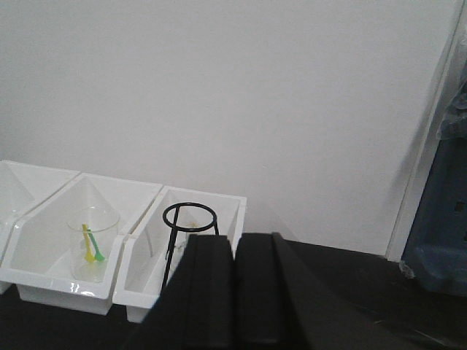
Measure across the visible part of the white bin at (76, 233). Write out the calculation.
Real size ≈ 23.8 cm
Edge pixels: (46, 303), (101, 176)
Size in the image = sqrt((101 - 46)^2 + (303 - 176)^2) = 138 px
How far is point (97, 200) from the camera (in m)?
0.68
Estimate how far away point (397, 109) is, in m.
0.63
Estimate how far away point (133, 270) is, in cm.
51.1
